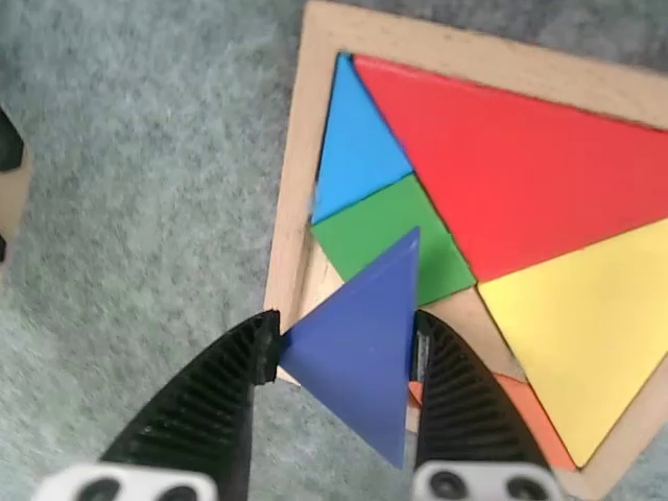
Along the viewing direction, how far away is the large yellow triangle located at (585, 325)?
a) 8.8 centimeters
b) 13.7 centimeters
-> b
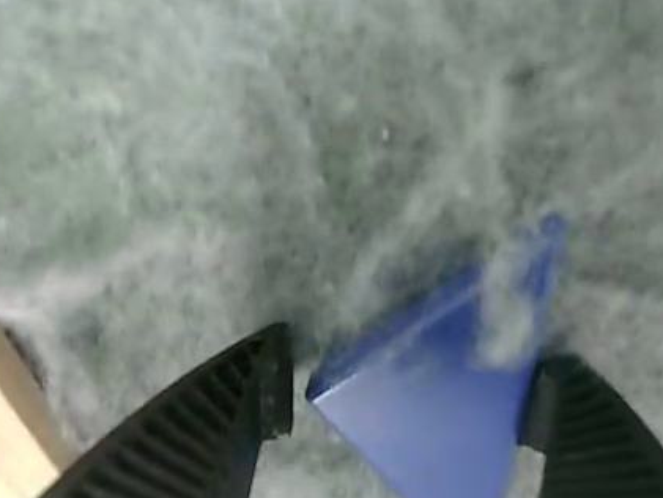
Along the viewing direction, how far away is the spot at pixel (523, 10)?
a) 9.9 centimeters
b) 6.4 centimeters
c) 15.3 centimeters
d) 4.1 centimeters
-> a
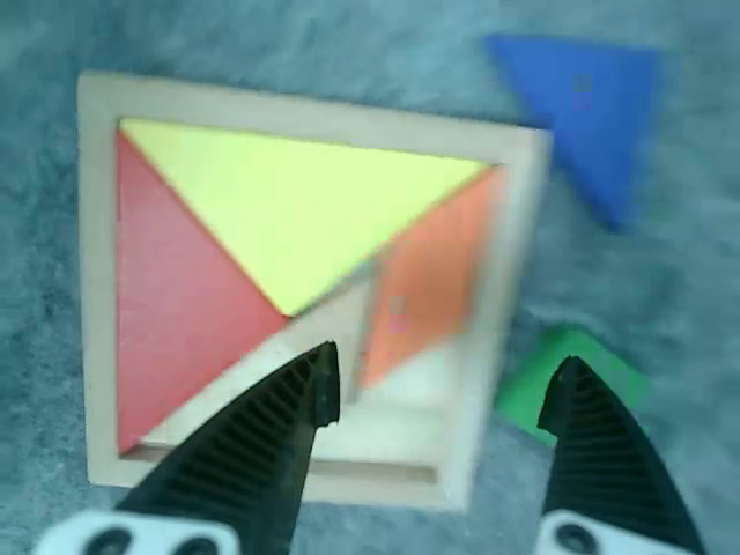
Along the viewing direction, how far away is the wooden tray located at (100, 289)?
a) 7.6 centimeters
b) 16.2 centimeters
-> b
